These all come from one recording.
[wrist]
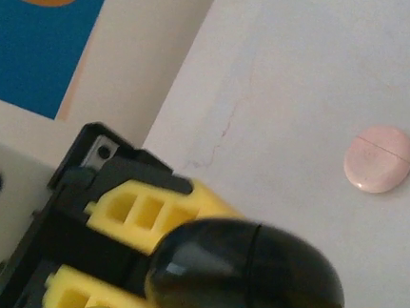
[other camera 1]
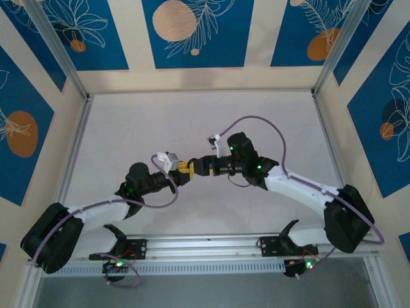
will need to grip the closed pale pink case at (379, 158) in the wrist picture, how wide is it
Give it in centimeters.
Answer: 4.6 cm
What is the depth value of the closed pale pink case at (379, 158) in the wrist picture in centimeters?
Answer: 25.9 cm
